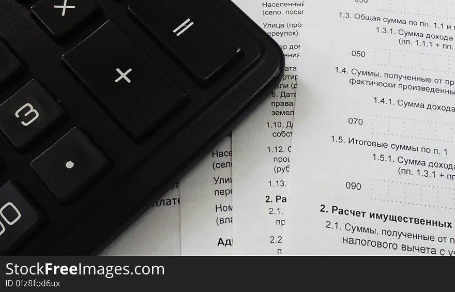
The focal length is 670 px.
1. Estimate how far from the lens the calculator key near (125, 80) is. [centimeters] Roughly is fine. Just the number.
16
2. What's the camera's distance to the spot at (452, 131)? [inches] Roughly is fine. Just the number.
7
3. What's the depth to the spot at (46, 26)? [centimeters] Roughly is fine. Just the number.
16
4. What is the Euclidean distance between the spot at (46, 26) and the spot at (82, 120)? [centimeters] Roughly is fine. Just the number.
3
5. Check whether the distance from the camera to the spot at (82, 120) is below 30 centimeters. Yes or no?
Yes
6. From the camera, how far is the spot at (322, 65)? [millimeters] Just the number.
185
